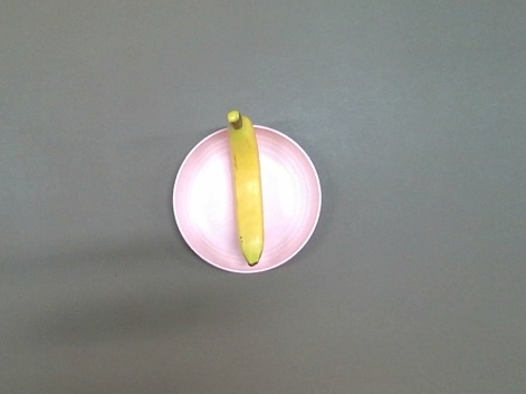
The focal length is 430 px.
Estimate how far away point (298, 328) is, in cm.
61.8
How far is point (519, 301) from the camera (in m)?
0.594
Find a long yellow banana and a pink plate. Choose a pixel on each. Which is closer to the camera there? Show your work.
Long yellow banana: at (244, 142), depth ≈ 52.1 cm
Pink plate: at (203, 205), depth ≈ 59.3 cm
Depths: 52.1 < 59.3
Answer: long yellow banana
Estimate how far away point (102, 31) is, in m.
0.575
